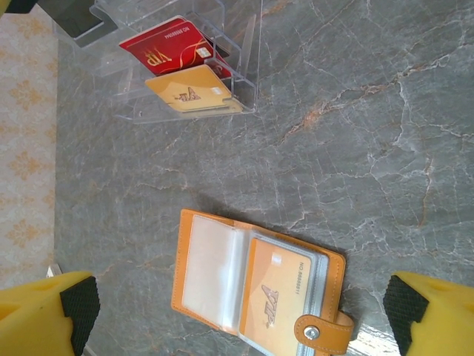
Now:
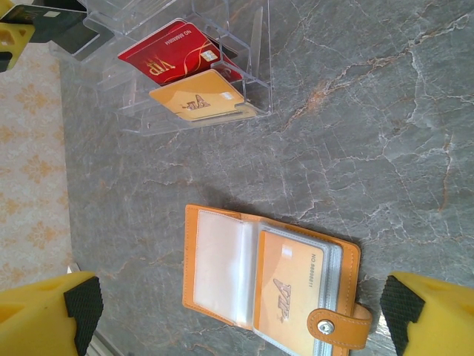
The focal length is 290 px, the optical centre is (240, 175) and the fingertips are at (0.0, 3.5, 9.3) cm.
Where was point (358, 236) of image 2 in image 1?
[344, 247]
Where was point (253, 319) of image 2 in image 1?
[239, 324]
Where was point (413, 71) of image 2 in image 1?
[401, 100]
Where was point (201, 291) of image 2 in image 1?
[190, 295]
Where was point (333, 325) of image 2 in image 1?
[319, 331]
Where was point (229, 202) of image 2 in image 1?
[222, 210]
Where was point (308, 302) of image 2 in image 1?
[294, 308]
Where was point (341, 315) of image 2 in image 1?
[326, 321]
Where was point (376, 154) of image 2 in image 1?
[364, 172]
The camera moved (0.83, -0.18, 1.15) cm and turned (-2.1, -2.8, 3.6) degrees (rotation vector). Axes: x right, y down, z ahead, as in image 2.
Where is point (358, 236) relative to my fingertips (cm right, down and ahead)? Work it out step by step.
In image 1: (344, 247)
Lens distortion: small
Corrected for the turn = (344, 247) rotated by (2.1, 2.8, -3.6) degrees = (363, 230)
Parallax in y = 230 - 236 = -6 px, too small to triangulate
Depth ≈ 18.9 cm
Right of the camera = (x - centre x) · depth / focal length = (358 - 240) · 18.9 / 290 = 7.7 cm
Down from the camera = (y - centre y) · depth / focal length = (236 - 175) · 18.9 / 290 = 4.0 cm
From the fingertips = (right, down, depth) - fingertips = (7.7, 4.0, 18.9) - (0.0, 3.5, 9.3) = (7.7, 0.5, 9.6) cm
Between the fingers? no
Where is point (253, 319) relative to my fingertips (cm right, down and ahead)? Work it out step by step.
In image 1: (239, 324)
Lens distortion: small
Corrected for the turn = (239, 324) rotated by (2.1, 2.8, -3.6) degrees = (262, 310)
Parallax in x = 262 - 253 = 9 px, too small to triangulate
Depth ≈ 24.2 cm
Right of the camera = (x - centre x) · depth / focal length = (253 - 240) · 24.2 / 290 = 1.1 cm
Down from the camera = (y - centre y) · depth / focal length = (319 - 175) · 24.2 / 290 = 12.0 cm
From the fingertips = (right, down, depth) - fingertips = (1.1, 12.0, 24.2) - (0.0, 3.5, 9.3) = (1.1, 8.5, 14.9) cm
Between the fingers? no
